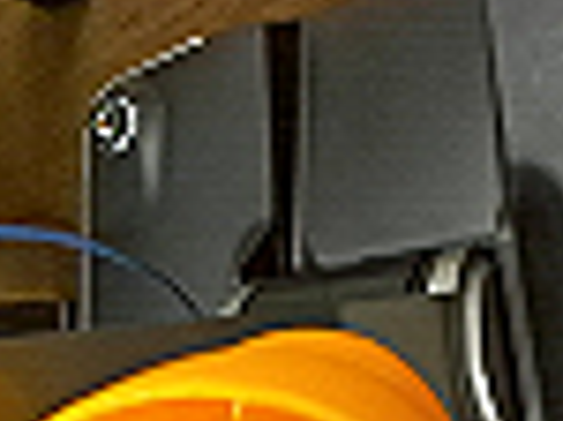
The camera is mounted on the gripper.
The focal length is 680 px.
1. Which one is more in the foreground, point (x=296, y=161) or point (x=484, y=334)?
point (x=484, y=334)
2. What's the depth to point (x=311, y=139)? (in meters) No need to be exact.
0.59 m
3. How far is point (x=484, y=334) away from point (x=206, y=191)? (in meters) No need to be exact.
0.32 m
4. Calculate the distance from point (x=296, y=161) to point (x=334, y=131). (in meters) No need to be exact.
0.04 m
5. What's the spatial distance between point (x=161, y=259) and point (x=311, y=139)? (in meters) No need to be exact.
0.17 m
